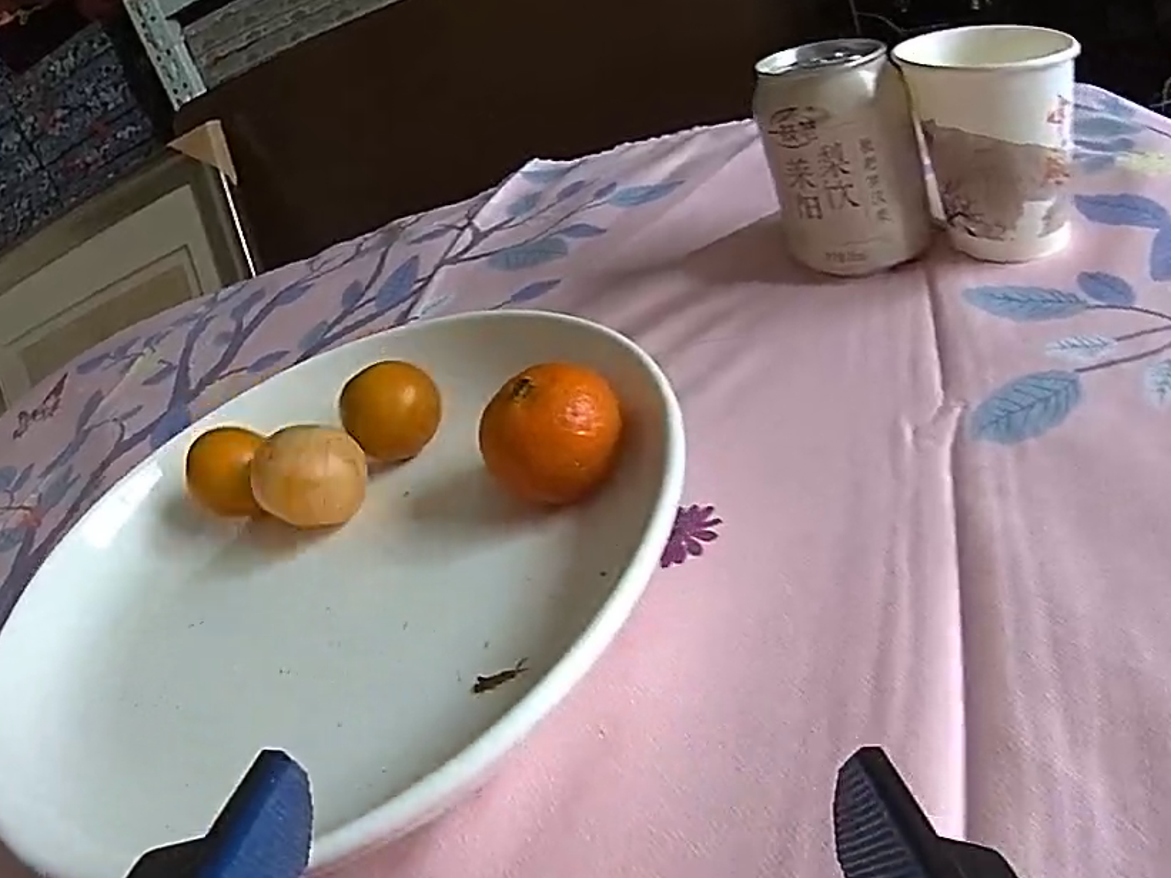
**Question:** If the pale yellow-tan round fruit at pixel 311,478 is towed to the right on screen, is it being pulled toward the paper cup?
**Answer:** yes

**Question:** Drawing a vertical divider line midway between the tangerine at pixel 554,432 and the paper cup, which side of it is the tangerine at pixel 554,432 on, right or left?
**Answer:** left

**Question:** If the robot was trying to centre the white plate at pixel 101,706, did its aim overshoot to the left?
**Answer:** no

